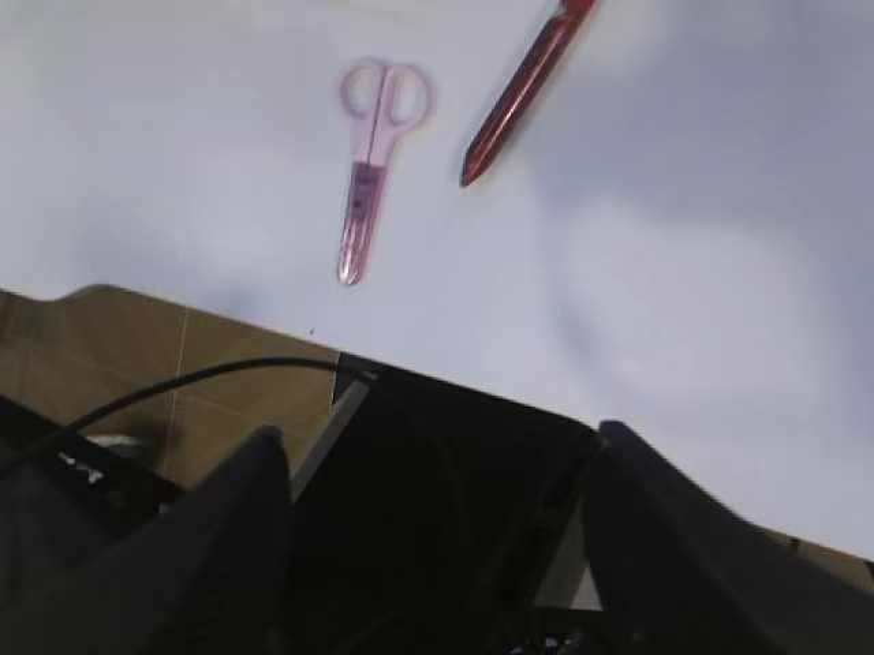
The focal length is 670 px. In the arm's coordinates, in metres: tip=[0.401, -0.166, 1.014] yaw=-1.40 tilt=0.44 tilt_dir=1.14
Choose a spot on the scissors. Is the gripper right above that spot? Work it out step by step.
Scissors: at (372, 164)
Spot straight below the gripper: (591, 274)
Error right in the picture ≈ -0.117 m
Error up in the picture ≈ 0.054 m
Picture right, in the arm's axes = (cos(yaw), sin(yaw)) = (cos(-1.40), sin(-1.40)) = (0.170, -0.985)
Picture up, in the arm's axes = (-sin(yaw), cos(yaw)) = (0.985, 0.170)
Move = error right × picture right + error up × picture up = -0.117 × (0.170, -0.985) + 0.054 × (0.985, 0.170) = (0.033, 0.124) m
Goal = tip + move = (0.401, -0.166) + (0.033, 0.124) = (0.434, -0.042) m
Distance to move = √(0.033² + 0.124²) = 0.128 m
Lined up (within 0.02 m)? 0.128 ≥ 0.02, so no
